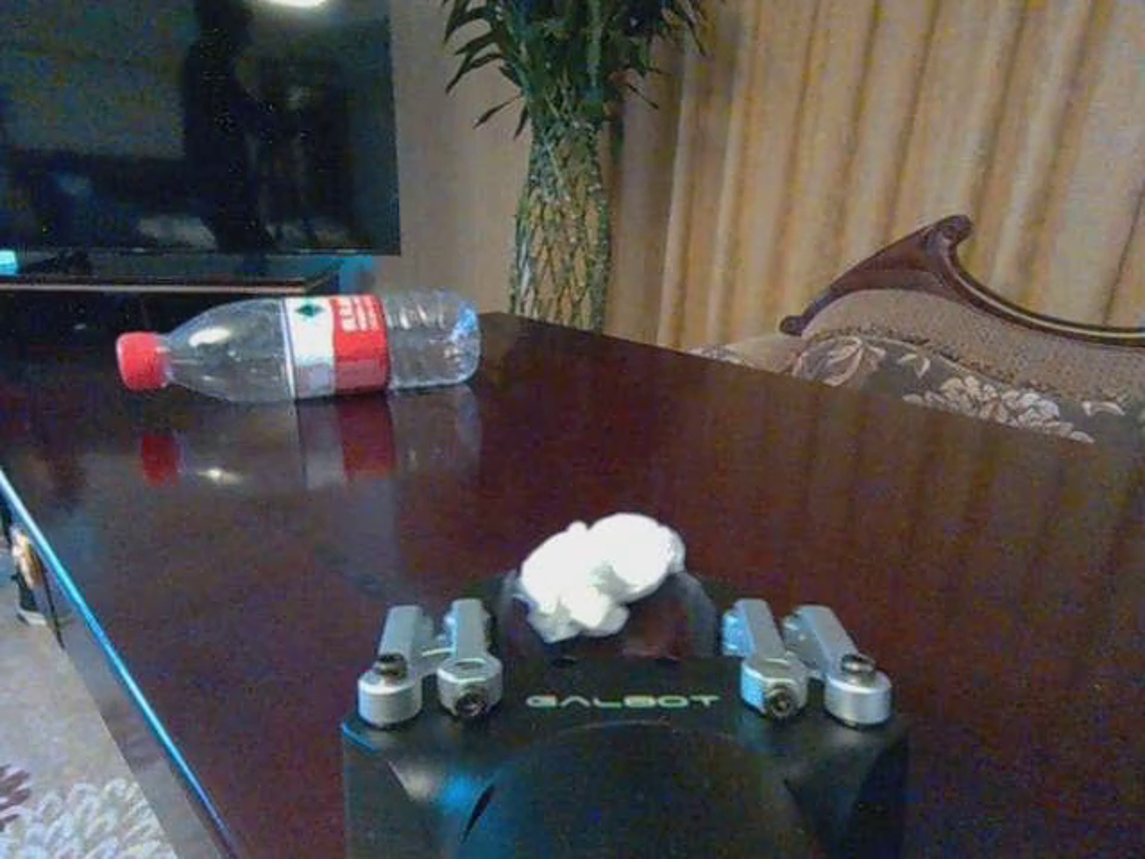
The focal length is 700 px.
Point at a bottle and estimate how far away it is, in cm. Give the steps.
Pixel: (260, 349)
Edges: (119, 357), (478, 339)
Span in the image = sqrt((478 - 119)^2 + (357 - 339)^2) = 359 px
Actual span ≈ 20.3 cm
Distance from the camera = focal length * actual span / span in the image = 700 * 20.3 / 359 = 39.6 cm
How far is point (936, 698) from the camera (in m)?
0.199
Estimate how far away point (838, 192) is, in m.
2.133
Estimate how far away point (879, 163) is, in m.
2.024
